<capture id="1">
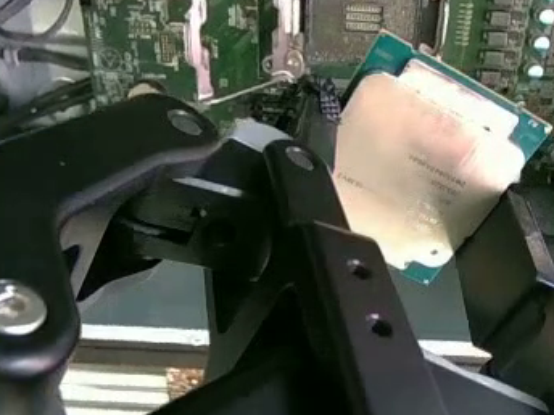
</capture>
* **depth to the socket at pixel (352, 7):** 0.320 m.
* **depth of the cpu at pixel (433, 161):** 0.144 m.
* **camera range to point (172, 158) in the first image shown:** 0.103 m.
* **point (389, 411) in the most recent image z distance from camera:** 0.068 m.
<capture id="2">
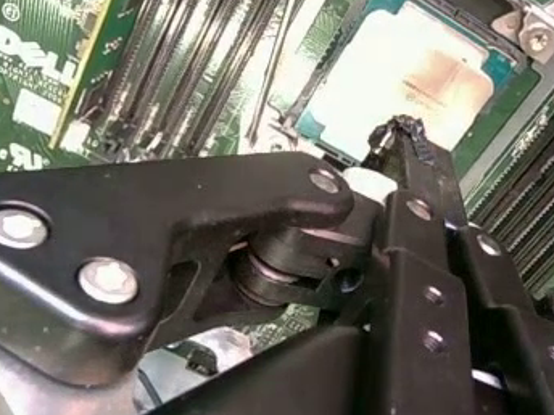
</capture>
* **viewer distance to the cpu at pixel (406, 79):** 0.181 m.
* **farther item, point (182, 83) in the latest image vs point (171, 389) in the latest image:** Point (171, 389) in the latest image.
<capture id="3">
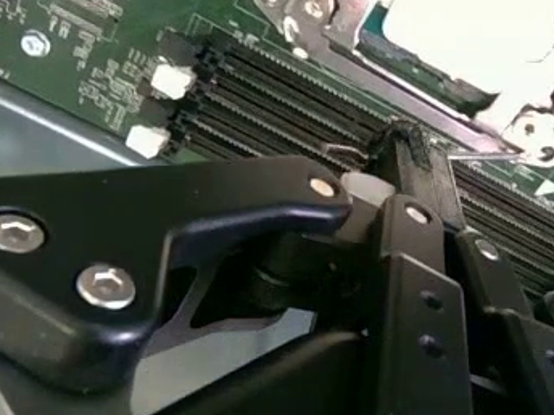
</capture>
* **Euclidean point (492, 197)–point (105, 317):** 0.150 m.
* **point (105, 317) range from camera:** 0.073 m.
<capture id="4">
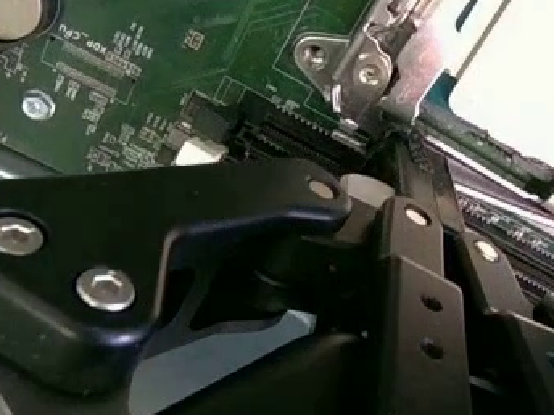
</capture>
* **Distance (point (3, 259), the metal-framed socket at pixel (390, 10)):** 0.094 m.
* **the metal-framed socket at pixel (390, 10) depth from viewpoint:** 0.135 m.
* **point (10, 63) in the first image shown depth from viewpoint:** 0.375 m.
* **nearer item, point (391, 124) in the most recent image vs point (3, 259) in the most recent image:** Point (3, 259) in the most recent image.
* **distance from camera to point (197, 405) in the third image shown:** 0.072 m.
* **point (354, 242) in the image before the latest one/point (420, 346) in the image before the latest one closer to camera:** Point (420, 346) in the image before the latest one.
